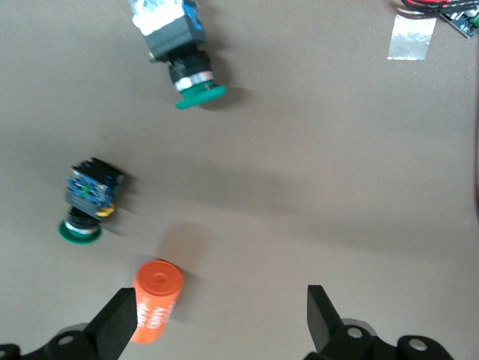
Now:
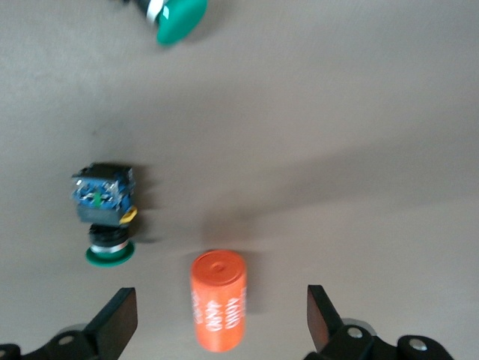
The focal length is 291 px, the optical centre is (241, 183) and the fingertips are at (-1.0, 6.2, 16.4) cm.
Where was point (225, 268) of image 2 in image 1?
[164, 281]
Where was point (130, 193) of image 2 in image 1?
[114, 193]
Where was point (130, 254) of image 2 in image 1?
[95, 239]
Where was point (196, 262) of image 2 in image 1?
[145, 266]
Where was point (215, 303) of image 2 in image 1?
[144, 306]
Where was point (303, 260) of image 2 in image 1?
[228, 297]
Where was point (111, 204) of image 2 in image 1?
[94, 199]
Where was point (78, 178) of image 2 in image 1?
[75, 170]
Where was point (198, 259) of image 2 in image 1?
[148, 264]
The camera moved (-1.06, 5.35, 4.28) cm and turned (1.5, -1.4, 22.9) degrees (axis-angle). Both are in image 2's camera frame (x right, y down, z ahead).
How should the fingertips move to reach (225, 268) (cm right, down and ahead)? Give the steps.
In image 1: (164, 281)
Lens distortion: small
With the camera's turn undone = (164, 281) rotated by (-1.5, 1.4, -22.9) degrees = (216, 310)
Disparity in y = 310 - 268 = 42 px
Pixels from centre = 310 - 183 = 127 px
Depth = (focal length × move down - pixels from centre × move ahead) / disparity = (291 × 5.35 - 127 × 4.28) / 42 = (1556.85 - 543.56) / 42 = 1013.29 / 42 = 24.1 cm
Right of the camera = (x - centre x) × depth / focal length = (225 - 241) × 24.1 / 291 = -1.3 cm
Down from the camera = (y - centre y) × depth / focal length = (268 - 183) × 24.1 / 291 = 7.0 cm
Offset = (right, down, depth) - fingertips = (-1.3, 7.0, 24.1) - (-1.0, 6.2, 16.4) = (-0.3, 0.8, 7.7) cm
Would the fingertips close on that exact spot? no
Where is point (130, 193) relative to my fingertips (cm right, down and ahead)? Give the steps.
In image 1: (114, 193)
Lens distortion: small
With the camera's turn undone = (114, 193) rotated by (-1.5, 1.4, -22.9) degrees = (137, 247)
Disparity in y = 247 - 193 = 54 px
Pixels from centre = 247 - 183 = 64 px
Depth = (focal length × move down - pixels from centre × move ahead) / disparity = (291 × 5.35 - 64 × 4.28) / 54 = (1556.85 - 273.92) / 54 = 1282.93 / 54 = 23.8 cm
Right of the camera = (x - centre x) × depth / focal length = (130 - 241) × 23.8 / 291 = -9.1 cm
Down from the camera = (y - centre y) × depth / focal length = (193 - 183) × 23.8 / 291 = 0.8 cm
Offset = (right, down, depth) - fingertips = (-9.1, 0.8, 23.8) - (-1.0, 6.2, 16.4) = (-8.1, -5.4, 7.4) cm
Would the fingertips close on that exact spot? no
